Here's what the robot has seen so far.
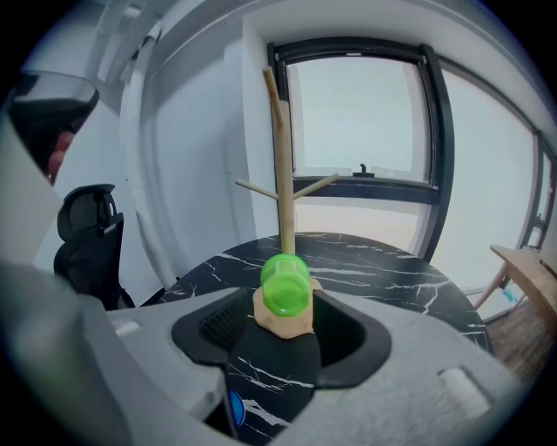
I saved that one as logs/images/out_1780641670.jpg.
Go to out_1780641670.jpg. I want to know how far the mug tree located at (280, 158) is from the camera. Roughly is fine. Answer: I'd say 0.15 m.
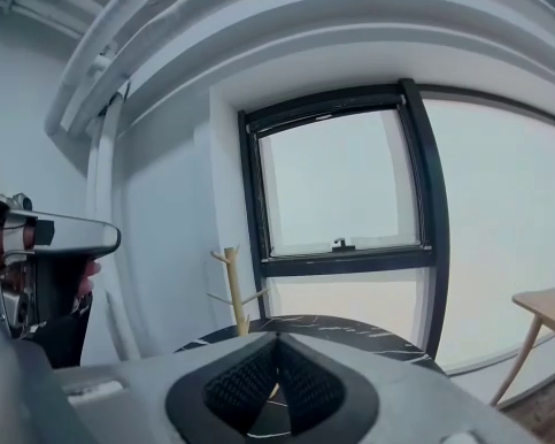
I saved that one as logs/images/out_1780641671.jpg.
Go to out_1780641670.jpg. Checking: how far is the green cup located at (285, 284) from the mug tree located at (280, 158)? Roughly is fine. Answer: I get 0.14 m.
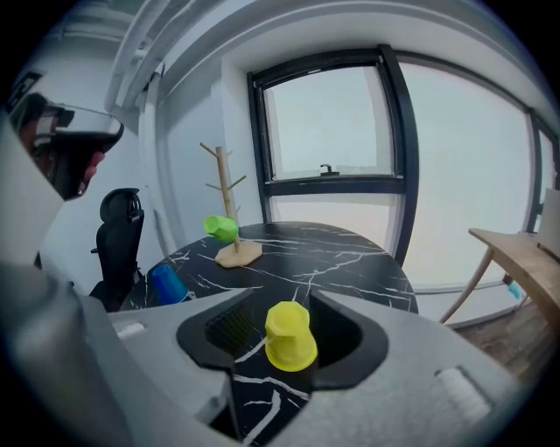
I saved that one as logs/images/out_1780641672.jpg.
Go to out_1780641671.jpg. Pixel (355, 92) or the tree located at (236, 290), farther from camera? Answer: Pixel (355, 92), it's more distant.
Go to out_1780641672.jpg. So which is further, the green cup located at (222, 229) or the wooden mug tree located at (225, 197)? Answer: the wooden mug tree
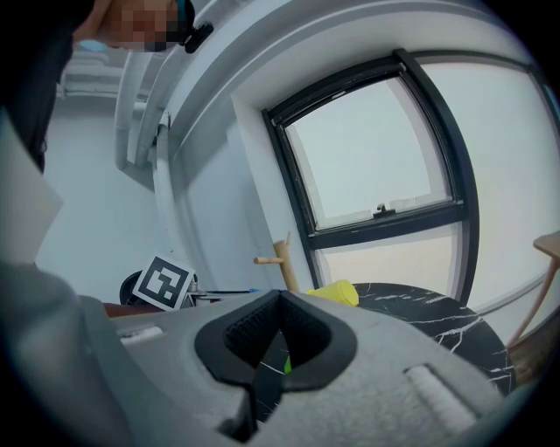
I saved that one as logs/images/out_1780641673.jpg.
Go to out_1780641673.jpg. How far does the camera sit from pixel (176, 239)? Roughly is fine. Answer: Estimated at 0.73 m.
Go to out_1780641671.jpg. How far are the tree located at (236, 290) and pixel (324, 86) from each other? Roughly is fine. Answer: 1.04 m
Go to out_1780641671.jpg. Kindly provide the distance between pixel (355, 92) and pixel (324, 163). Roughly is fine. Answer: Best guess: 0.44 m.
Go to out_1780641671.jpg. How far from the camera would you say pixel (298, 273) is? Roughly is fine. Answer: Pixel (298, 273) sits about 0.87 m away.
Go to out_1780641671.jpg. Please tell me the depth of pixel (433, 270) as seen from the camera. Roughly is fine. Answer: I'd estimate 0.63 m.
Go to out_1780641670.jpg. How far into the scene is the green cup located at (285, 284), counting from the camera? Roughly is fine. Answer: Roughly 0.10 m.
